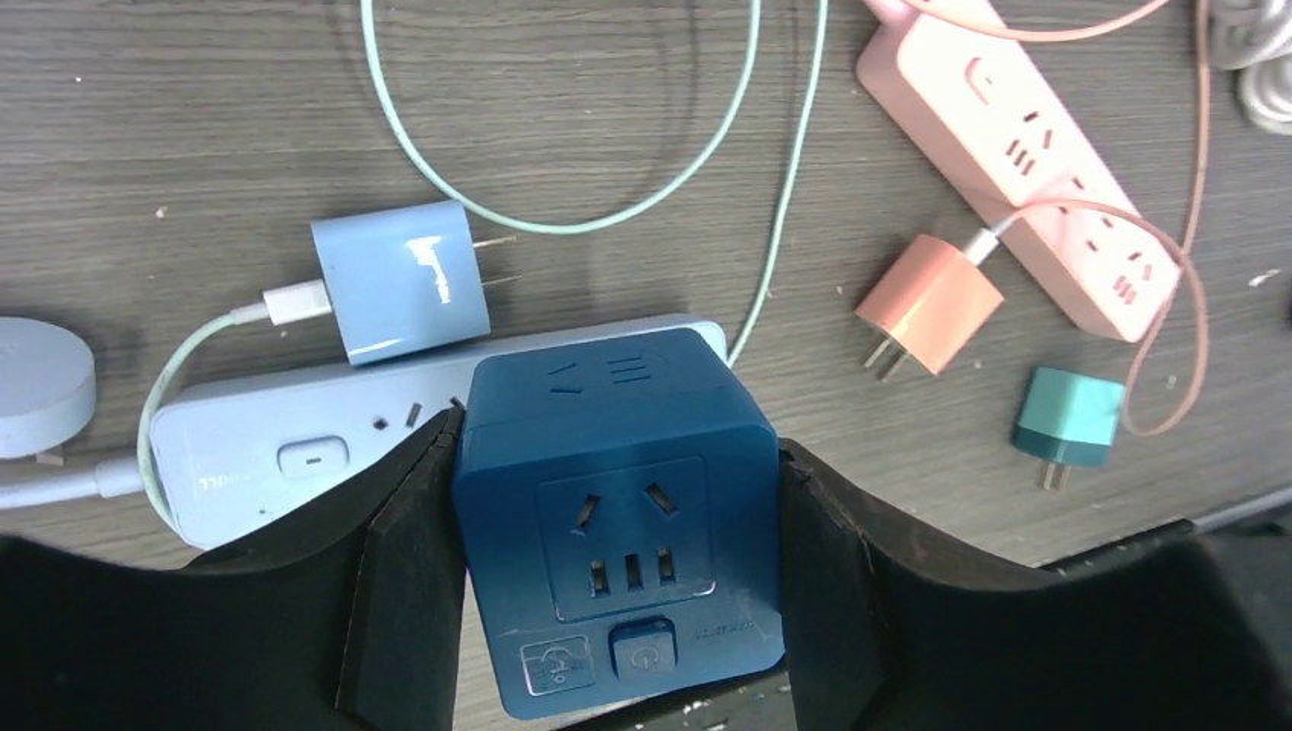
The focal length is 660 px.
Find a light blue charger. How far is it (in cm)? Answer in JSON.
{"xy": [396, 255], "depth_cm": 18.5}
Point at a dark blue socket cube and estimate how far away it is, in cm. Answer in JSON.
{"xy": [616, 480], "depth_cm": 11.5}
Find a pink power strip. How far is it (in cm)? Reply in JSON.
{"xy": [953, 79], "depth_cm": 24.2}
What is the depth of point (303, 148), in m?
0.19
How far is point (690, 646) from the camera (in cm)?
12.5
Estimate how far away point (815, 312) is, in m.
0.28
